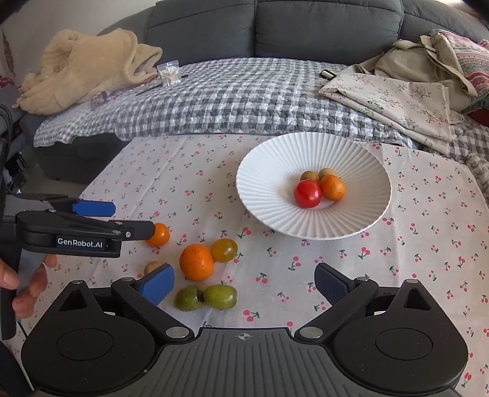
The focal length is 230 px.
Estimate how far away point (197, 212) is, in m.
0.34
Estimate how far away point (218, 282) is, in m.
0.26
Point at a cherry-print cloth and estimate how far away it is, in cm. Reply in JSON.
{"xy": [432, 236], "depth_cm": 23.8}
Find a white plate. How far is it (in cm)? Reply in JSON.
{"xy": [270, 171], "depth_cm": 34.0}
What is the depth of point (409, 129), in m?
0.35
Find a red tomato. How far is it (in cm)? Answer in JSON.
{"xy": [308, 193], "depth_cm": 28.9}
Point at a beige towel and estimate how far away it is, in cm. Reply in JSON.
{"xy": [80, 65], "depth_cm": 75.5}
